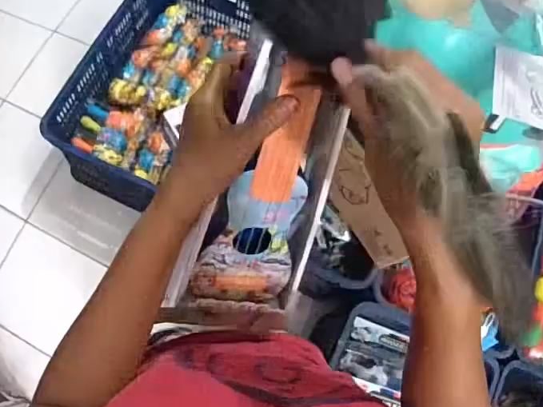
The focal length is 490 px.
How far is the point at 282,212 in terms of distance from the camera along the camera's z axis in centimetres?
42.5

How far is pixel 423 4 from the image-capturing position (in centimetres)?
62.0

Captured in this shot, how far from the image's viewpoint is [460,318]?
0.299 metres

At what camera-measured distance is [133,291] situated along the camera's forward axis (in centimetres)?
33.1

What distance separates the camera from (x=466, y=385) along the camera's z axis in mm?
310

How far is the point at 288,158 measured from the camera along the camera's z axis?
383 millimetres

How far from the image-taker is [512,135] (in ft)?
2.003

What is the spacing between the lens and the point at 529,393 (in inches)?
55.07
